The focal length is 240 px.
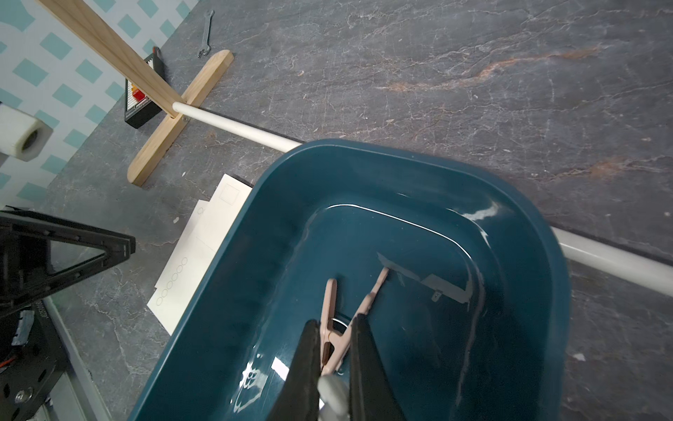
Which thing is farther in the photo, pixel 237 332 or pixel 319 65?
pixel 319 65

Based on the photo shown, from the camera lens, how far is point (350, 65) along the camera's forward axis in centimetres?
27.5

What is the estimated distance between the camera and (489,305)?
0.143 meters

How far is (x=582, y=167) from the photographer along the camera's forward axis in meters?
0.161

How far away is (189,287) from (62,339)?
0.173 metres

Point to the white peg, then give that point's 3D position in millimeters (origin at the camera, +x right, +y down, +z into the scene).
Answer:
[332,395], at (0, 50, 65)

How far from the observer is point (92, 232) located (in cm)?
18.5

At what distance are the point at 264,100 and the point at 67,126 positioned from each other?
46.5 centimetres

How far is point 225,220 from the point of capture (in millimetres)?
248

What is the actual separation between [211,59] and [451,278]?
420 mm

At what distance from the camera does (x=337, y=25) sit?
0.312 m

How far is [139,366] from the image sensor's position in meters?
0.215

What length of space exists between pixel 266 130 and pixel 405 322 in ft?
0.773

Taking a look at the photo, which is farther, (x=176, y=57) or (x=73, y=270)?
(x=176, y=57)

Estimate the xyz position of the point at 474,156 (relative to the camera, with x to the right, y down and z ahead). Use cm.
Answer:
(11.5, -3.6, 18.8)

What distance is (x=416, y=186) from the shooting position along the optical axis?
152 mm

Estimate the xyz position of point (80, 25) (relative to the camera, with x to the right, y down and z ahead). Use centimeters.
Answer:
(-24.6, -16.3, 23.0)

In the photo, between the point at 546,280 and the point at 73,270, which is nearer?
the point at 546,280
